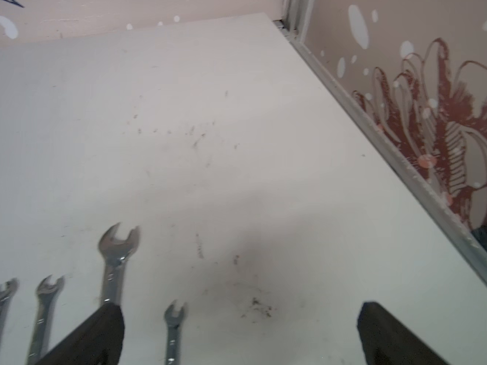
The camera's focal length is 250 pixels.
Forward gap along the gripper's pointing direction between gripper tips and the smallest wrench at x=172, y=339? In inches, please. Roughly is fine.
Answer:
The smallest wrench at x=172, y=339: 2 inches.
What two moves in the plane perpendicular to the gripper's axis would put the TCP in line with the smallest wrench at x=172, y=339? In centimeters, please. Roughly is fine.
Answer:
Shift 5 centimeters left and 9 centimeters down.
